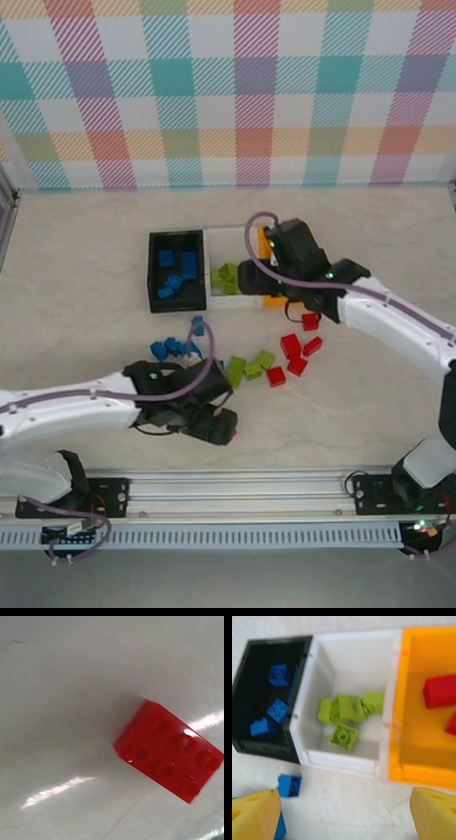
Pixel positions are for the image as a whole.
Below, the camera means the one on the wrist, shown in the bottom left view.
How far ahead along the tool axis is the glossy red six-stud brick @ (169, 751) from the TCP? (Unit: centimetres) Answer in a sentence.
Along the tool axis, the glossy red six-stud brick @ (169, 751) sits beyond the tool tip by 3.2 centimetres.
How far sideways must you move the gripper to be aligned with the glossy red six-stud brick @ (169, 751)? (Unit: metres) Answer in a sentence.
For the fingers to line up with the glossy red six-stud brick @ (169, 751), the hand should shift 0.030 metres to the right.
